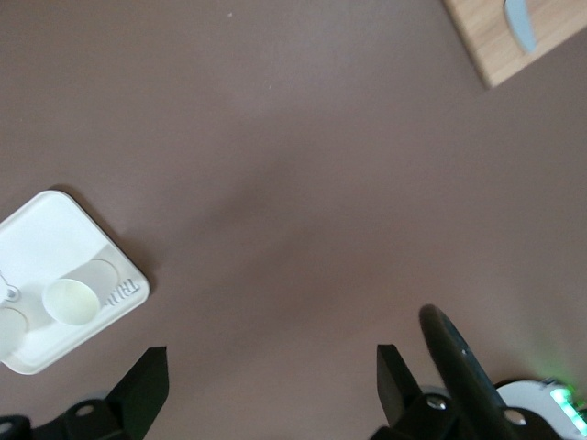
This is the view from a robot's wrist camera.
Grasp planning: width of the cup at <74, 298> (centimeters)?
Roughly 7.1cm.

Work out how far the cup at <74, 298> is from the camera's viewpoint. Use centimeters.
About 49.3cm from the camera.

